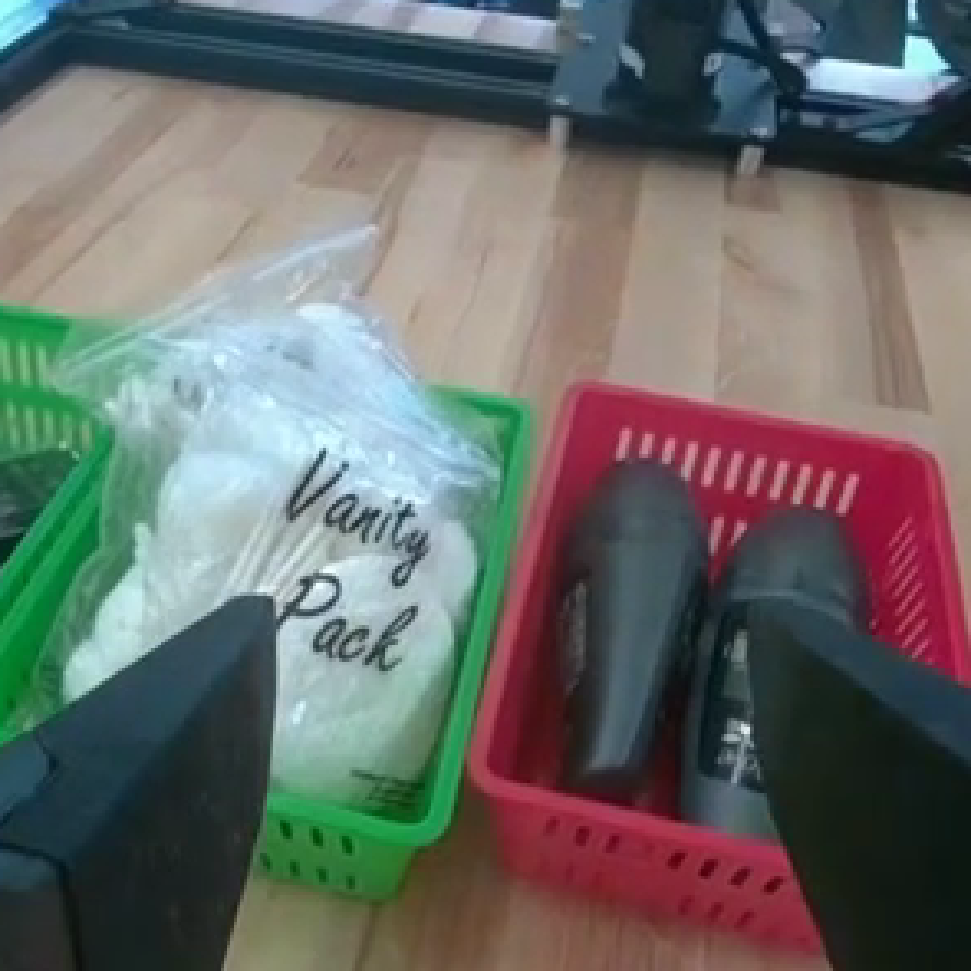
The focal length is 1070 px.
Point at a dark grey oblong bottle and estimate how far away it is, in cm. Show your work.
Location: (633, 571)
Edge pixels: (557, 628), (689, 634)
Apparent size = √((689 − 557)² + (634 − 628)²) = 132 px
True size ≈ 3.6 cm
Distance from the camera = focal length × true size / apparent size = 1070 × 3.6 / 132 = 29.2 cm
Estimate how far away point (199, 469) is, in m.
0.243
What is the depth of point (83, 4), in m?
0.686
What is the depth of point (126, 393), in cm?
28.6
